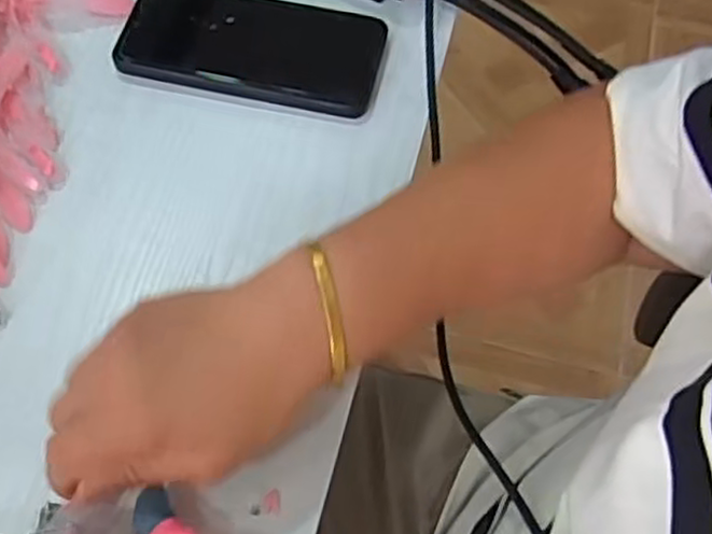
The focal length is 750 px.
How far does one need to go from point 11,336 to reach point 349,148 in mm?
217

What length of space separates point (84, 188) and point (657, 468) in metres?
0.32

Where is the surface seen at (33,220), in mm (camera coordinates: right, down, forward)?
(-182, -26, 407)

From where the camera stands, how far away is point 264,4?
483 millimetres

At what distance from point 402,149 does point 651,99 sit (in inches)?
5.68

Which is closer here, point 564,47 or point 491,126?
point 564,47

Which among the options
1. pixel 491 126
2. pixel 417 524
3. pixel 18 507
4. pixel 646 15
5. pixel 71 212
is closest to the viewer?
pixel 18 507

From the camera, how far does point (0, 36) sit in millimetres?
454

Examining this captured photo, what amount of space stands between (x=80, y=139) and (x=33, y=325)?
0.12m

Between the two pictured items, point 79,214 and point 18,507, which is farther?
point 79,214

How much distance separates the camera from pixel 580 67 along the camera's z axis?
1.651 ft

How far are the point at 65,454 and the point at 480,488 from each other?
253 millimetres

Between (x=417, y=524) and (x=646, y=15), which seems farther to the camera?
(x=646, y=15)

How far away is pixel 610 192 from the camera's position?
1.178 ft

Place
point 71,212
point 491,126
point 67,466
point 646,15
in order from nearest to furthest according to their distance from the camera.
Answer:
1. point 67,466
2. point 71,212
3. point 491,126
4. point 646,15

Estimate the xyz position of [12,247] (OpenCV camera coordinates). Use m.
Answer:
(-0.190, -0.011, 0.396)

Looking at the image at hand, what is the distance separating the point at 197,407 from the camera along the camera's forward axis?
0.29 meters

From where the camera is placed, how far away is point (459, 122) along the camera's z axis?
1.32 metres

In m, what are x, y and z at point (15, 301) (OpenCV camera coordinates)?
(-0.181, 0.019, 0.379)

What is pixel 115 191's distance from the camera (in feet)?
1.39

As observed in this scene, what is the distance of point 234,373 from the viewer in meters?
0.29

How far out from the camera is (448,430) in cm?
49.2

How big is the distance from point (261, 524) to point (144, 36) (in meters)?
0.30
